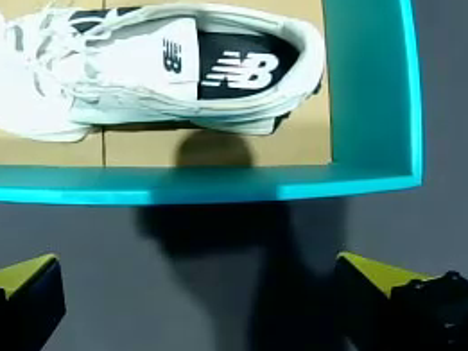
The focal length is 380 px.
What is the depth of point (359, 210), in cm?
35.1
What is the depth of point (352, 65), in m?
0.297
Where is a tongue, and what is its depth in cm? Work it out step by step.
Pixel: (151, 54)
Edge pixels: (97, 59), (198, 59)
Size in the image = 198 - 97 = 101 px
True size ≈ 6.5 cm
Depth = focal length · true size / size in the image = 380 · 6.5 / 101 = 24.5 cm
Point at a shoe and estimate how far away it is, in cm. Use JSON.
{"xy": [52, 72], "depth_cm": 23.8}
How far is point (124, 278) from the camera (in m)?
0.336
